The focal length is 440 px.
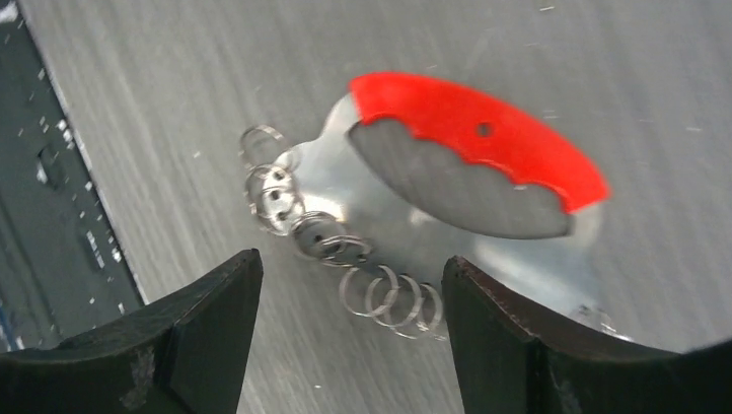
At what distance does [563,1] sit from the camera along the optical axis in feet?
0.61

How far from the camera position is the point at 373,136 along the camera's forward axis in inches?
7.43

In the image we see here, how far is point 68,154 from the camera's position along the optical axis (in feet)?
0.62

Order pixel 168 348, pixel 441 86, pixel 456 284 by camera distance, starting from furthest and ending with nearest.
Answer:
pixel 441 86, pixel 456 284, pixel 168 348

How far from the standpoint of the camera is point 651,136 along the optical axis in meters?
0.19

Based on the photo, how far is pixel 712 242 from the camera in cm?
19.1

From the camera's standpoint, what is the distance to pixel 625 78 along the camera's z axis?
18.8cm

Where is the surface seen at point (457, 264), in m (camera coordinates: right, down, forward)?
(0.028, 0.017, 0.133)

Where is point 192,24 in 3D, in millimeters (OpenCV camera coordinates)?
(-75, -78, 186)

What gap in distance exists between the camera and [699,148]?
0.19 m

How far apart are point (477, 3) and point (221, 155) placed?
0.416 feet

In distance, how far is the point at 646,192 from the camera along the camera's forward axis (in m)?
0.19

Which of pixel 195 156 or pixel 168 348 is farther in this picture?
pixel 195 156

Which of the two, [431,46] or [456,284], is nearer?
[456,284]

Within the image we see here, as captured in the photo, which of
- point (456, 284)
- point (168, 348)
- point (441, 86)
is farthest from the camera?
point (441, 86)

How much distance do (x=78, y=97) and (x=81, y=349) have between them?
15.8 centimetres

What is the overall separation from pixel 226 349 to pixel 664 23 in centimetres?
21.2

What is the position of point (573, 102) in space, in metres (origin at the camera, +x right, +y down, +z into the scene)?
(0.088, -0.044, 0.188)

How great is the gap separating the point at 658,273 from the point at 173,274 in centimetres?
21.2

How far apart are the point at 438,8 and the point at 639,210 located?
12.2cm

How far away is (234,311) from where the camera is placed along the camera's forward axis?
11.9 cm

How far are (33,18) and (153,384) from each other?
0.19m
